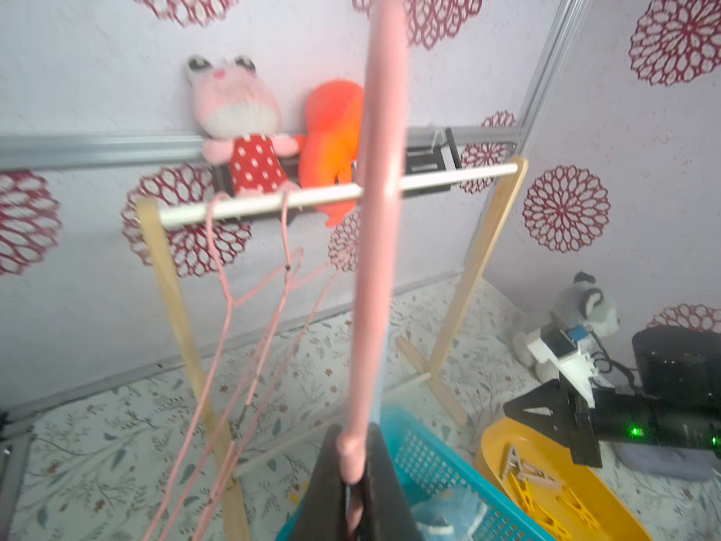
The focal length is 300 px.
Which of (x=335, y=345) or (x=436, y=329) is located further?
(x=436, y=329)

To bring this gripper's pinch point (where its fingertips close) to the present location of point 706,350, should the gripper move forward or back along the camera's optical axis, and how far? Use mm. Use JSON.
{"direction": "forward", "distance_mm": 194}

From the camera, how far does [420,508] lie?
16.72 inches

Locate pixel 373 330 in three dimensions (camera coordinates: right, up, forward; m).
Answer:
(0.003, -0.011, 0.062)

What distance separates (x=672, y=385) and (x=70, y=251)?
77.1 centimetres

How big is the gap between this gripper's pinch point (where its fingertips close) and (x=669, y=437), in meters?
0.41

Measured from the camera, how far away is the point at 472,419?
605 millimetres

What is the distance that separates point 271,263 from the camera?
25.54 inches

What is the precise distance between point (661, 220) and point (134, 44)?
955mm

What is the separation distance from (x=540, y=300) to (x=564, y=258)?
143mm

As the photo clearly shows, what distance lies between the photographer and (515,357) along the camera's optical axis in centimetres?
73.3

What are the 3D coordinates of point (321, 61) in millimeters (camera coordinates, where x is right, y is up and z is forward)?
(-63, 319, 489)

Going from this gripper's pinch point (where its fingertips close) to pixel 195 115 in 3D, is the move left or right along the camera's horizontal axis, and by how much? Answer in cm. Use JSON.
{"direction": "left", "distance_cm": 21.9}

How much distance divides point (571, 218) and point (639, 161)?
17.1cm

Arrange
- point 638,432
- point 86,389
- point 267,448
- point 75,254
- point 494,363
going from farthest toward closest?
point 494,363
point 86,389
point 267,448
point 75,254
point 638,432

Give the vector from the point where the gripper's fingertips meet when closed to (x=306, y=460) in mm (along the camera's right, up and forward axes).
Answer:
(-93, -256, 425)

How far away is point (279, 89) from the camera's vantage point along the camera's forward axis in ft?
1.57

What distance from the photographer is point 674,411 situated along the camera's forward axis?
31.3cm

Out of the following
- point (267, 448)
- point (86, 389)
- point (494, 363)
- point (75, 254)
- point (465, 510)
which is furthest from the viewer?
point (494, 363)

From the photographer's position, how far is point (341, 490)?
0.06 meters

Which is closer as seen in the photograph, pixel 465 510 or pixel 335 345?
pixel 465 510

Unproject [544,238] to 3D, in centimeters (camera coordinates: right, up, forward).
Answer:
(51.5, 8.4, 84.5)

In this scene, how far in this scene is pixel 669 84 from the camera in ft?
1.88

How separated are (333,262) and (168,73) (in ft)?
1.47

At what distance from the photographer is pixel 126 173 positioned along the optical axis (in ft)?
1.42

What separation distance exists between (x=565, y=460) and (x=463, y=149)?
62.9 centimetres

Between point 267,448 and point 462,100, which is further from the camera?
point 462,100
